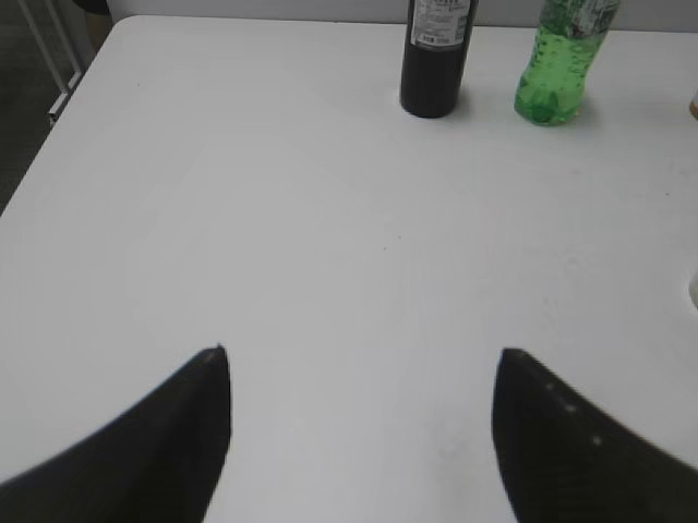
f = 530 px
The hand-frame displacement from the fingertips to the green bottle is 18 cm right, 8 cm up and 39 cm forward.
